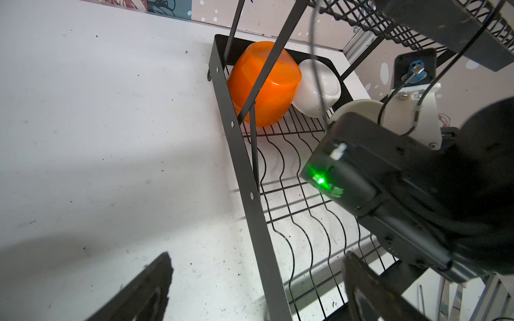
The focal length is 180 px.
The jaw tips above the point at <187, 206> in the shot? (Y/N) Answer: N.
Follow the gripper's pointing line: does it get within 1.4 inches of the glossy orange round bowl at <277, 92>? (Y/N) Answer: N.
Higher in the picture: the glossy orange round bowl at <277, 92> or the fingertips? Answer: The glossy orange round bowl at <277, 92>.
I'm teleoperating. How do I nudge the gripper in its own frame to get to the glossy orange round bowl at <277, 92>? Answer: Right 1.3 inches / up 1.9 inches / forward 8.1 inches.
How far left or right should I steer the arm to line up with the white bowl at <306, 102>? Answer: Right 3.9 inches.
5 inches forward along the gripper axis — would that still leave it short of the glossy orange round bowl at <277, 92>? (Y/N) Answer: Y.
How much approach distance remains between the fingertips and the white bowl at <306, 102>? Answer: About 11.4 inches.
